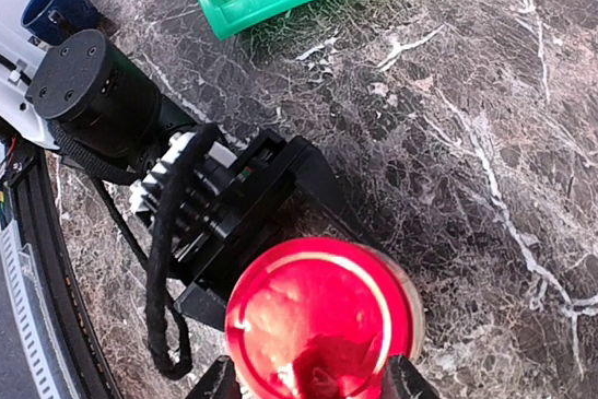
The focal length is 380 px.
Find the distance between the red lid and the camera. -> The distance between the lens and the red lid is 11.5 cm.
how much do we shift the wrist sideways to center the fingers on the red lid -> The lateral offset of the red lid from the gripper fingertips is 0.2 cm to the right.
